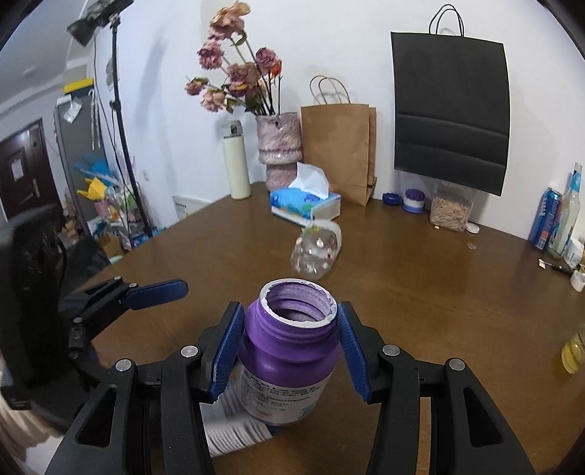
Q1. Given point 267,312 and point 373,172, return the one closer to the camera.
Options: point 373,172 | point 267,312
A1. point 267,312

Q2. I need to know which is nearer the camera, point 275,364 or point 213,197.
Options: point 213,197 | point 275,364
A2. point 275,364

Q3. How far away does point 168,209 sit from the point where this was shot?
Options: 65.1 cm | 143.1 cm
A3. 143.1 cm

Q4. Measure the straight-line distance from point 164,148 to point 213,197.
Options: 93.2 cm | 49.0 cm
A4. 49.0 cm

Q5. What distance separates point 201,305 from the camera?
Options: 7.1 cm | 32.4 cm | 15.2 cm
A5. 32.4 cm

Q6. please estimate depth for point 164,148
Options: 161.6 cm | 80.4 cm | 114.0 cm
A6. 114.0 cm

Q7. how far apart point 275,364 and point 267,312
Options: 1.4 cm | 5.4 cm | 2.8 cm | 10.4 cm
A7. 2.8 cm

